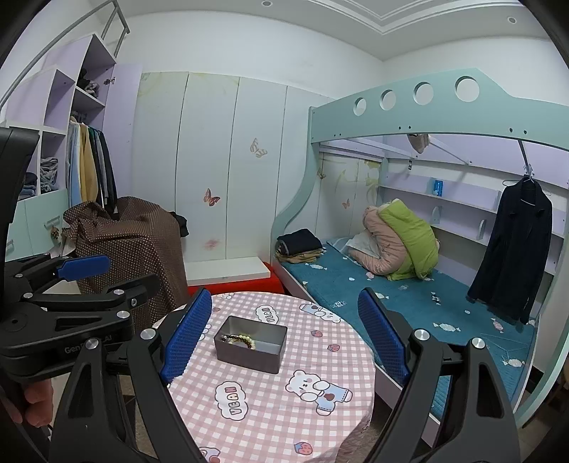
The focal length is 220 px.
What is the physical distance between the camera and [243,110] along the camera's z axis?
1.46 metres

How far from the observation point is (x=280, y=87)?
1.49m

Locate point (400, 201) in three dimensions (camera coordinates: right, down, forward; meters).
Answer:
(0.905, -0.234, 1.533)

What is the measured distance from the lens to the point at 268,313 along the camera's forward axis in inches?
24.00

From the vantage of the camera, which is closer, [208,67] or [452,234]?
[208,67]

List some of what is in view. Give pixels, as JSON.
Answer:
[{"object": "bracelets", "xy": [238, 339]}]

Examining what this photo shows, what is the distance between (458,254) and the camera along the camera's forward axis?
53.58 inches

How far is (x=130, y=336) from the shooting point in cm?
7.9

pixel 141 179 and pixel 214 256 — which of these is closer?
pixel 141 179

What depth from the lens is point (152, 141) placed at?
4.148ft

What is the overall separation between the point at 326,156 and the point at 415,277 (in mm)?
1250

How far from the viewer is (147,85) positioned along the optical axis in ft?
3.60

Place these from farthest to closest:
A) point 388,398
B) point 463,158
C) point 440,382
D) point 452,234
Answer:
point 452,234 → point 463,158 → point 388,398 → point 440,382

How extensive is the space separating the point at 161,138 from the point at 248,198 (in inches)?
32.27

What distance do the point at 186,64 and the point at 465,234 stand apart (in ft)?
8.14

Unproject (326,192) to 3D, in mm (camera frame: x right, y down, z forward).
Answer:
(381, -350, 1914)

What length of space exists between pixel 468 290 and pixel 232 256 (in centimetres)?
191.0

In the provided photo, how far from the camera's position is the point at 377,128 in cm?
101.5
